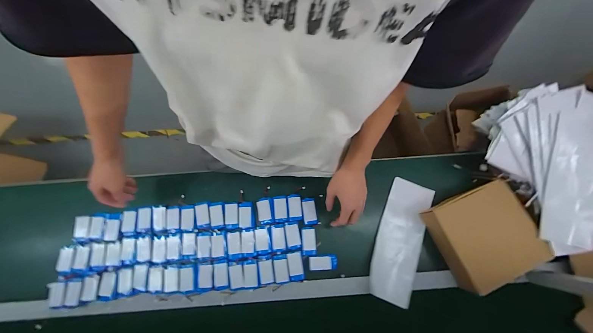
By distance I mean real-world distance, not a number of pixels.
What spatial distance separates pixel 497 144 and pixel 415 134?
1.455 ft

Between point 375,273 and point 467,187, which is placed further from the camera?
point 467,187

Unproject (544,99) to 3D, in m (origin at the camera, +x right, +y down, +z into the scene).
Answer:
(0.599, -0.162, 0.605)

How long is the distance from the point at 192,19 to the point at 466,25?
0.281 m

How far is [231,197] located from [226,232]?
9.1cm

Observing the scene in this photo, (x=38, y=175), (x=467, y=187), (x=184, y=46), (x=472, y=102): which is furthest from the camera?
(x=38, y=175)

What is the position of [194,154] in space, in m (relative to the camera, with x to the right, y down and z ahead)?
(-0.541, -0.061, 1.334)

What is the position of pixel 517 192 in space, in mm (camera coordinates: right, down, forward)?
(523, 62, 595)

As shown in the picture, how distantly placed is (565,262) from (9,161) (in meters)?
2.053

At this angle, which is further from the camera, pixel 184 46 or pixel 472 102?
pixel 472 102

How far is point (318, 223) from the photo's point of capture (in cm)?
64.0

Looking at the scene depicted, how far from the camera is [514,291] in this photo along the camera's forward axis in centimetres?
63.3

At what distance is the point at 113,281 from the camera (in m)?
0.599

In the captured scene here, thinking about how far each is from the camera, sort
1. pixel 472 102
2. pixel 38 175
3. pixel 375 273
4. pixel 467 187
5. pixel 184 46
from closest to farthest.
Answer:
pixel 184 46 → pixel 375 273 → pixel 467 187 → pixel 472 102 → pixel 38 175

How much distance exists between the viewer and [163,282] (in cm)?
59.9

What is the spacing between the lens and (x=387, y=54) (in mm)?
241

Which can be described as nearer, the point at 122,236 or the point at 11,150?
the point at 122,236

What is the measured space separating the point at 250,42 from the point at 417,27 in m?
0.144

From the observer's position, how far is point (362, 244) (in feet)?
2.074

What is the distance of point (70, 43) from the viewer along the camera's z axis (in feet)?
0.894

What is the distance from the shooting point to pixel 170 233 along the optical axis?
0.627 meters

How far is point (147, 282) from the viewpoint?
60.0 centimetres

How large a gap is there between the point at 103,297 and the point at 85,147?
4.540 ft
